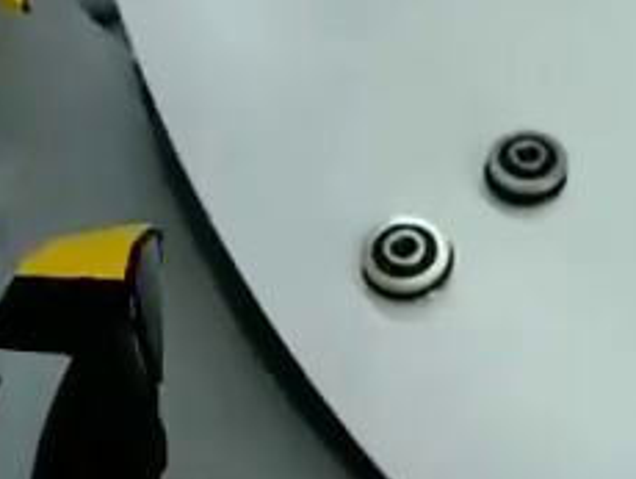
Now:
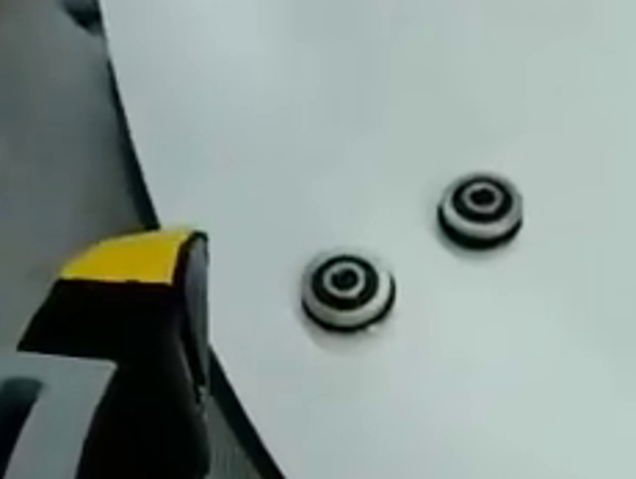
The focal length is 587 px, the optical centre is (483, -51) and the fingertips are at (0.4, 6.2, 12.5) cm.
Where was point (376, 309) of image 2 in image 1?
[435, 274]
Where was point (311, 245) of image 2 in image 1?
[367, 215]
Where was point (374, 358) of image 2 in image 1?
[436, 325]
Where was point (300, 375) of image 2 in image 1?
[367, 345]
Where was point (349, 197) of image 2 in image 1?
[397, 166]
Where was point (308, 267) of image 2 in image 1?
[367, 237]
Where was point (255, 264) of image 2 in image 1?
[316, 238]
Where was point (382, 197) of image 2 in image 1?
[429, 163]
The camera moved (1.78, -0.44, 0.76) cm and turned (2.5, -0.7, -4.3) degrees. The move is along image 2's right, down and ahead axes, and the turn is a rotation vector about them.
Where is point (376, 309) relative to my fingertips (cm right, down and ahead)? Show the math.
Same point in image 1: (435, 274)
Lens distortion: too large to triangulate
Depth by eye ≈ 21.8 cm
Right of the camera ≈ -4.7 cm
Down from the camera ≈ 15.7 cm
From the fingertips = (right, down, depth) − fingertips = (-4.7, 15.7, 21.8) − (0.4, 6.2, 12.5) = (-5.1, 9.5, 9.3) cm
Is that point where the fingertips would close? no
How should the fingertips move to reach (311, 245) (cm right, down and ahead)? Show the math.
Same point in image 1: (367, 215)
Lens distortion: too large to triangulate
Depth by eye ≈ 26.4 cm
Right of the camera ≈ -8.8 cm
Down from the camera ≈ 15.1 cm
From the fingertips = (right, down, depth) − fingertips = (-8.8, 15.1, 26.4) − (0.4, 6.2, 12.5) = (-9.2, 8.9, 13.9) cm
Is that point where the fingertips would close? no
